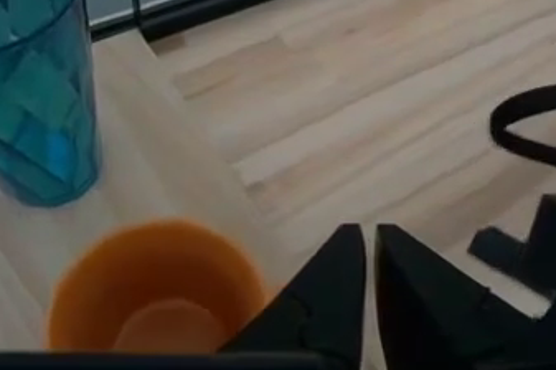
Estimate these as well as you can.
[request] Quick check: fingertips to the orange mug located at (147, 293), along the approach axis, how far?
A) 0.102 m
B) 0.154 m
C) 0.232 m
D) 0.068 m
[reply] B
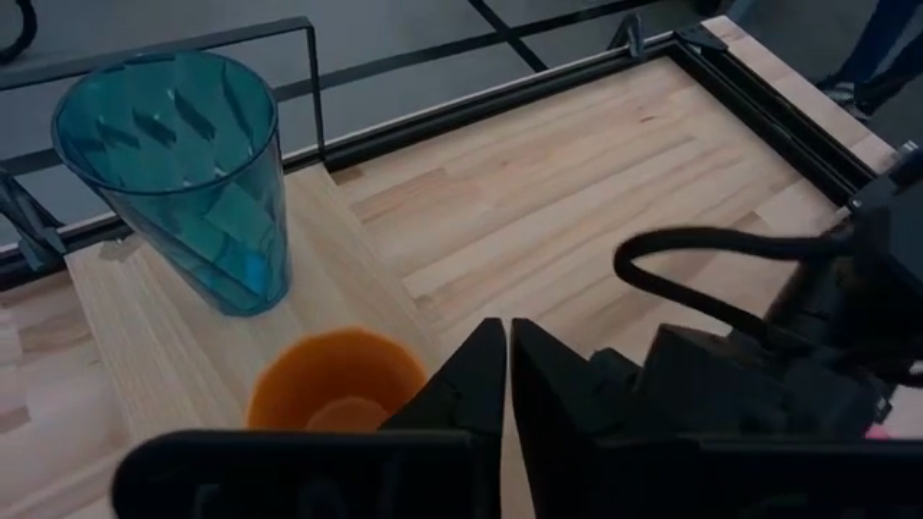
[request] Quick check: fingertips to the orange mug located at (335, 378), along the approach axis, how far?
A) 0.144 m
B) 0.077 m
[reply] A
